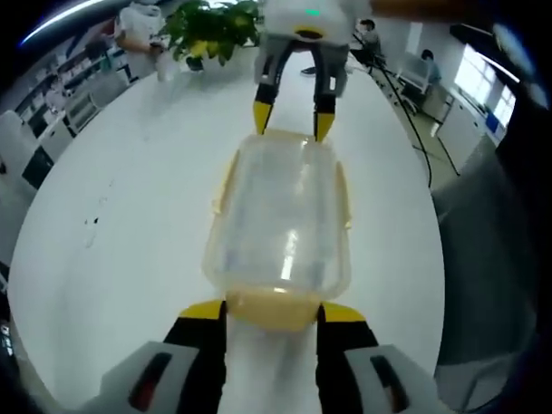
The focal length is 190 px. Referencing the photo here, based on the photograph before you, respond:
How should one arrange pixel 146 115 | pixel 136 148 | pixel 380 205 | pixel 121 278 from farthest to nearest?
pixel 146 115 > pixel 136 148 > pixel 380 205 > pixel 121 278

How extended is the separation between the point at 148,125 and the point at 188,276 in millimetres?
406

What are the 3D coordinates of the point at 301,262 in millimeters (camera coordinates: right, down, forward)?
(25, 53, 179)

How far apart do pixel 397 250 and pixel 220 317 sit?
236mm

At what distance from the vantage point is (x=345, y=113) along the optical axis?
39.8cm

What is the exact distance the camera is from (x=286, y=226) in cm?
19.6

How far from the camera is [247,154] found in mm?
233

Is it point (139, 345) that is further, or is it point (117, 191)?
point (117, 191)

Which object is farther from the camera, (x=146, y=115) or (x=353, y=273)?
(x=146, y=115)

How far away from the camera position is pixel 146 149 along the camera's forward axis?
1.044 feet

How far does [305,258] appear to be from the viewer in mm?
181

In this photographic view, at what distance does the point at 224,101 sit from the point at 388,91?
12.135 feet

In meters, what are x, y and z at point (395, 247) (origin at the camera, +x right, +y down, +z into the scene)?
(0.164, 0.054, 0.221)

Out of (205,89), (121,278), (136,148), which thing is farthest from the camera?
(205,89)

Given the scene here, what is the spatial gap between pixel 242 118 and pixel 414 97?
3.419 meters

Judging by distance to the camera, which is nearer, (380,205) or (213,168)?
(380,205)

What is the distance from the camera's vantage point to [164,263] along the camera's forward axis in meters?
0.201

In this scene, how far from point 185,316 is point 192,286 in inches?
4.93

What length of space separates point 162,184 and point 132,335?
230 mm

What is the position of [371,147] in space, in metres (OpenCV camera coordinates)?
(0.188, -0.119, 0.332)

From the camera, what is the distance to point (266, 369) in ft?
0.467

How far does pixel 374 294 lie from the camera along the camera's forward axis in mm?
188

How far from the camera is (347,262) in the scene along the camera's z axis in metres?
0.207
